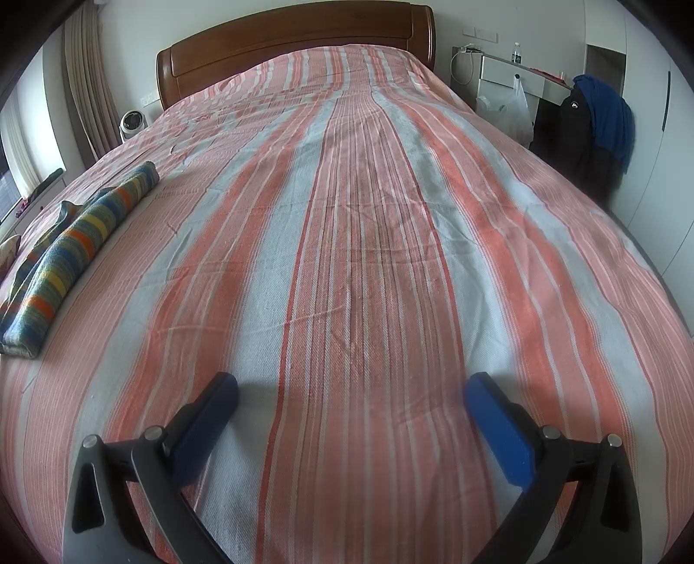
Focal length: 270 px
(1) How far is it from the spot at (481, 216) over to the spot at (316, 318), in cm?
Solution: 11.2 centimeters
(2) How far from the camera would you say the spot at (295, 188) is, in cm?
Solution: 17.4 centimeters
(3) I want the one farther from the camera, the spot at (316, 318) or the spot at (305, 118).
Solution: the spot at (305, 118)
